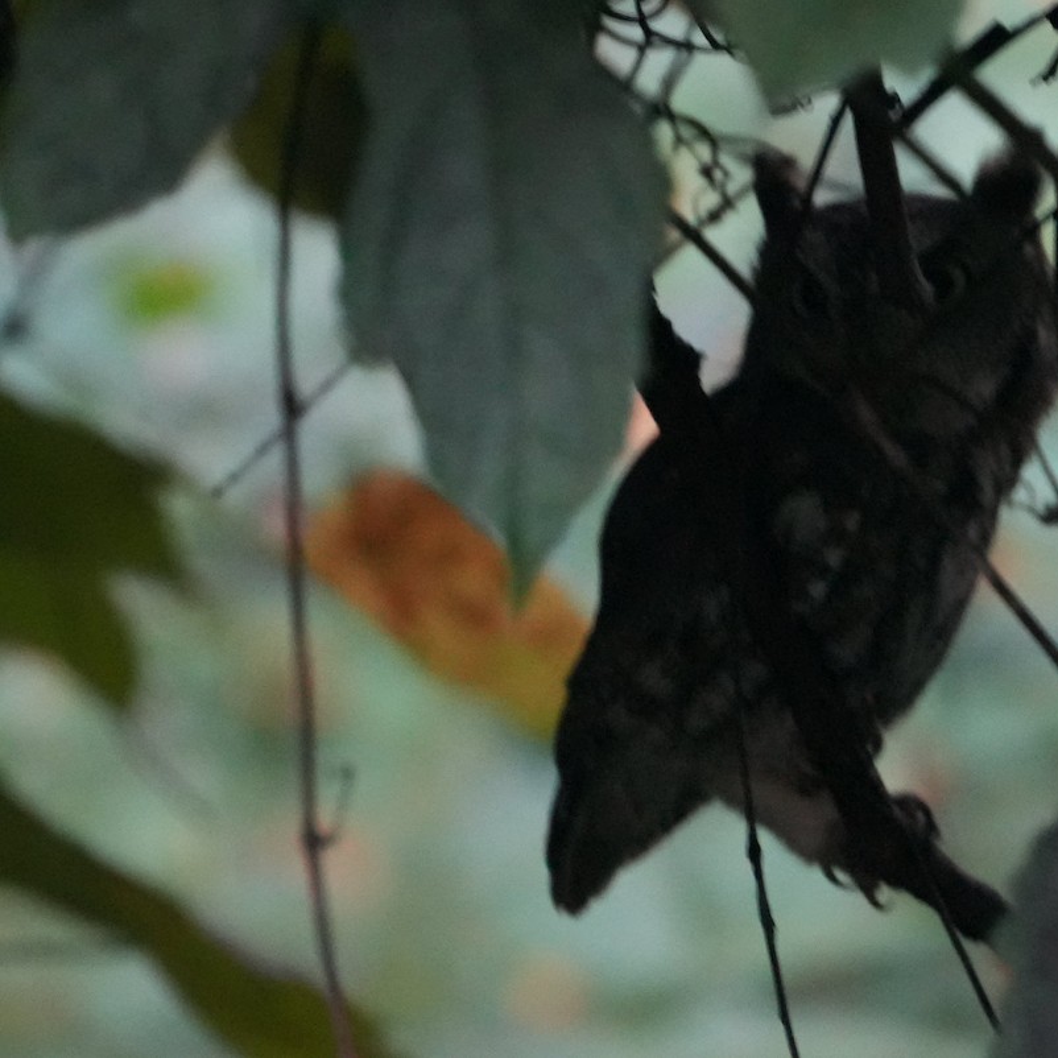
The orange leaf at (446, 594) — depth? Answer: Approximately 771 millimeters.
